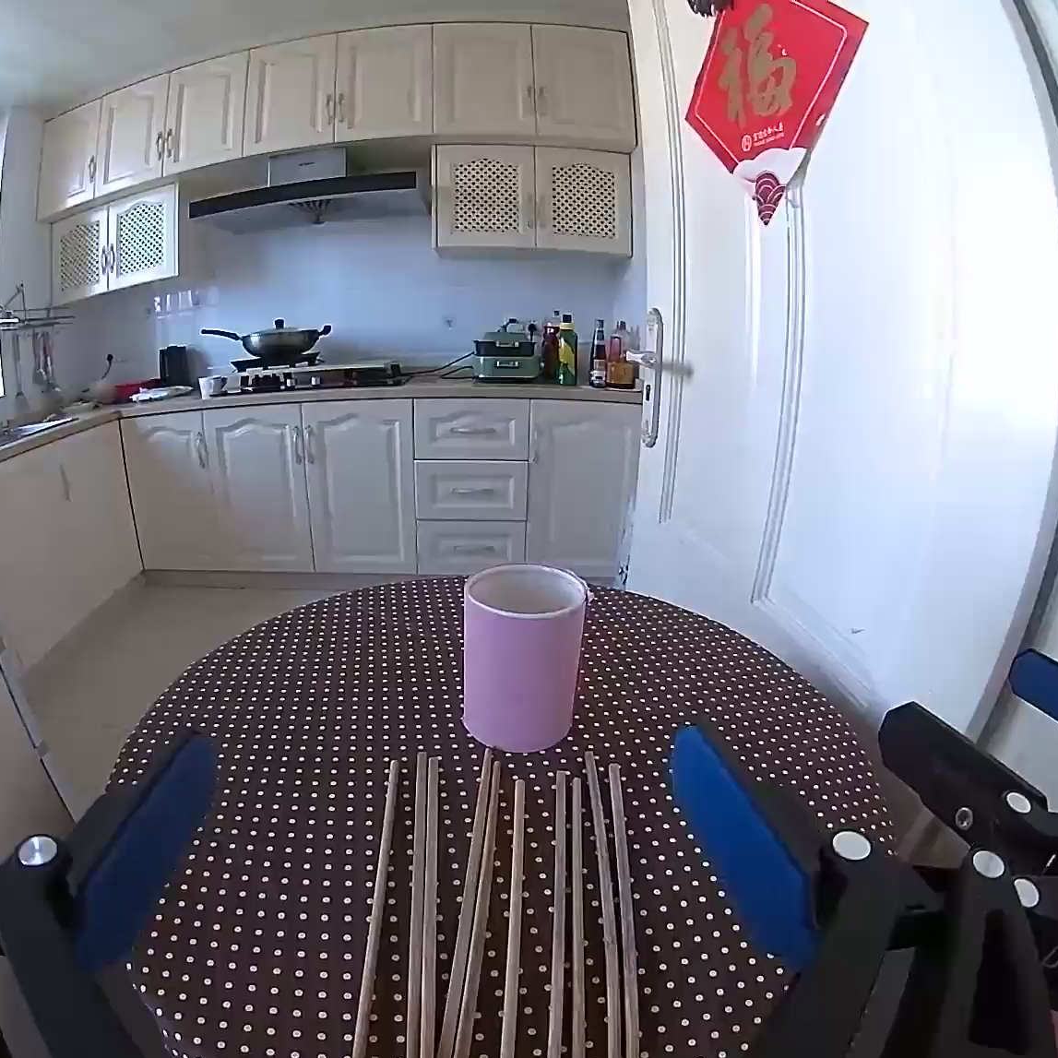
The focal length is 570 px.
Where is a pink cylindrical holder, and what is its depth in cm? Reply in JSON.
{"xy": [511, 701], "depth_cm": 35.6}
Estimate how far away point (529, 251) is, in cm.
188.1
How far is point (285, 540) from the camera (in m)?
2.08
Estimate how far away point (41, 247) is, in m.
1.75
